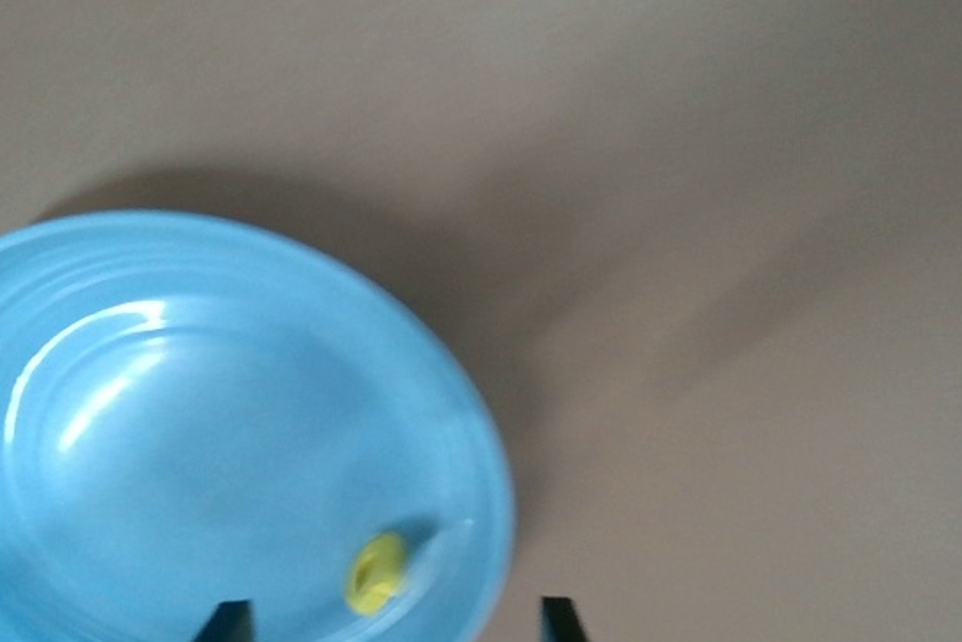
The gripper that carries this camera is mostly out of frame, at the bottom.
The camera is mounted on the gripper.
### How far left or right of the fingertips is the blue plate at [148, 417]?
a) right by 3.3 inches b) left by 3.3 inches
b

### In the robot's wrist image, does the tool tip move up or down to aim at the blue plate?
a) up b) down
a

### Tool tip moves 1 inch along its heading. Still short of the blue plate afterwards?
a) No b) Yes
b

